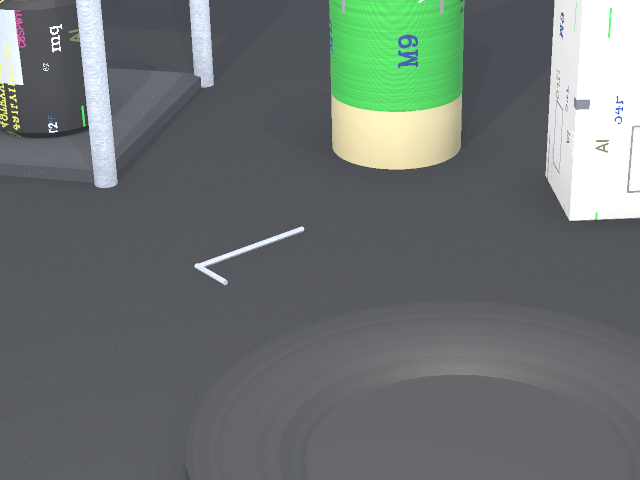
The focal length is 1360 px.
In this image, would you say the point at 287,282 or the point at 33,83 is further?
the point at 33,83

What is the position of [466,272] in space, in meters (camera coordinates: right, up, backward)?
(0.081, -0.018, -0.753)

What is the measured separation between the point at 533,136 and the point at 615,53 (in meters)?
0.18

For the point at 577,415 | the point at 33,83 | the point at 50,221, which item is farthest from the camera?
the point at 33,83

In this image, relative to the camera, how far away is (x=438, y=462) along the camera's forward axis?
582 millimetres

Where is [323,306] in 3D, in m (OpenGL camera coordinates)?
(0.002, -0.035, -0.721)

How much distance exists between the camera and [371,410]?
2.036ft

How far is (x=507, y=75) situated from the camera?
1.06 metres

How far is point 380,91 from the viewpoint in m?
0.87

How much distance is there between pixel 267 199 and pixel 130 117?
0.17 metres

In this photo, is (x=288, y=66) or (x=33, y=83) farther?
(x=288, y=66)

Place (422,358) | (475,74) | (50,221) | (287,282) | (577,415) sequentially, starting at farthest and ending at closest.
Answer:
(475,74), (50,221), (287,282), (422,358), (577,415)

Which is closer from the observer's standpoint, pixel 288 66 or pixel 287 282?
pixel 287 282

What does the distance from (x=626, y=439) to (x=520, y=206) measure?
0.26 metres

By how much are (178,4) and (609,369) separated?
29.26 inches

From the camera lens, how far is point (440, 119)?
88.6 cm

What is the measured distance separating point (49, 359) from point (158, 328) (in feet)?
0.19

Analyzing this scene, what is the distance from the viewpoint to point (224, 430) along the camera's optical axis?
59.0 cm

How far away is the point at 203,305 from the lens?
2.380 feet

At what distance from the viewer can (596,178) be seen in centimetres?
80.0

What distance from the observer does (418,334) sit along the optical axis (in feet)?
2.19

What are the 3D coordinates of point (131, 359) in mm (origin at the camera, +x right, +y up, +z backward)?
(-94, -59, -675)

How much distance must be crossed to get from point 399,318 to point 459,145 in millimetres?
267
